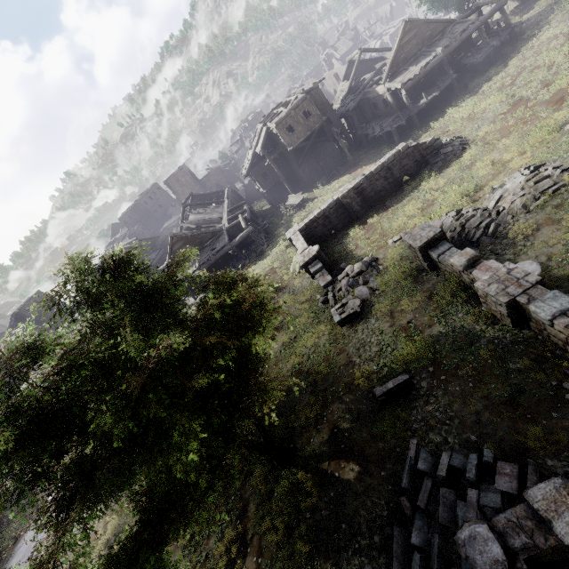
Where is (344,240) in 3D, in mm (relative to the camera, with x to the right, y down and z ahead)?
(4459, -3270, 21141)

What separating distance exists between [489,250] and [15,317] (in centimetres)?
9208

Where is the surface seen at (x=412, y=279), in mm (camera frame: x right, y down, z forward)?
(6282, -241, 14008)

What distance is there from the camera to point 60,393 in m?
5.80

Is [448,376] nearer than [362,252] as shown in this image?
Yes

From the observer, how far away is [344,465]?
931 cm

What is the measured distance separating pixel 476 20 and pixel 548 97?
52.8 ft

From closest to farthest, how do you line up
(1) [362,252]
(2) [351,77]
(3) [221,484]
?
(3) [221,484] < (1) [362,252] < (2) [351,77]

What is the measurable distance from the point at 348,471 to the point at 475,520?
440 cm

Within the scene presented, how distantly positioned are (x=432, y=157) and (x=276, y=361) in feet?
61.6

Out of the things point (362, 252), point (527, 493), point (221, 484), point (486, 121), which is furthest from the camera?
point (486, 121)

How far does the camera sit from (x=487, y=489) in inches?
261

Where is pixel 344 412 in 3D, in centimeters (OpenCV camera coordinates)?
(224, 479, 1062)

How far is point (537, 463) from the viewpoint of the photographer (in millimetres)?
6883

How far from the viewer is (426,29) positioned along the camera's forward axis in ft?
89.4

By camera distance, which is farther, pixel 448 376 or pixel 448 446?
pixel 448 376

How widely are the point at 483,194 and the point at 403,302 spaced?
817 centimetres

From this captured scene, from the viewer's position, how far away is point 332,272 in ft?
62.1

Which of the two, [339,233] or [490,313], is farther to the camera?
[339,233]

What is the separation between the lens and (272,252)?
1048 inches

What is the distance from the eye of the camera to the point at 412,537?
6.72 metres

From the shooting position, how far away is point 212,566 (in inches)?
380

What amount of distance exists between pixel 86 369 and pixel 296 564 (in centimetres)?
803
